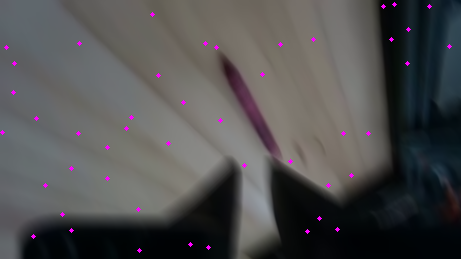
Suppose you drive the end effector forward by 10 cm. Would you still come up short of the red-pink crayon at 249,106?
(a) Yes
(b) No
b
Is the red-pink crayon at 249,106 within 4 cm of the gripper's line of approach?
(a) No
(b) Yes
b
